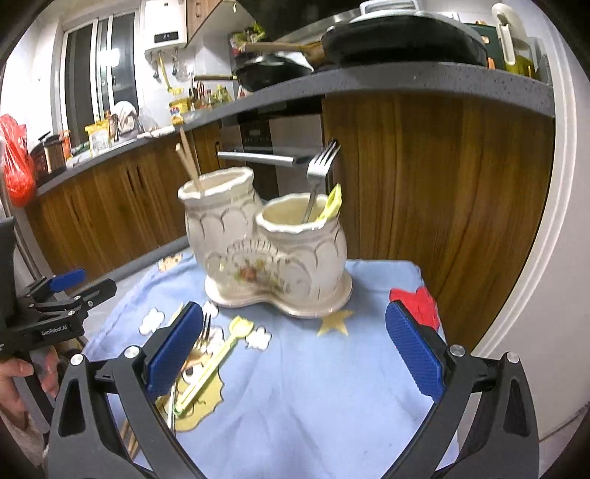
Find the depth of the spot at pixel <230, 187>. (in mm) 194
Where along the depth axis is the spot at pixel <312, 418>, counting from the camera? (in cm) 14.6
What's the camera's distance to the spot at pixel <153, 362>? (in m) 0.061
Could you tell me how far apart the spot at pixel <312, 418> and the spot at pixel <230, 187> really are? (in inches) 8.4
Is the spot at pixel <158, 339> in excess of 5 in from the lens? No.
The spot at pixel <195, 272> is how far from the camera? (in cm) 33.0
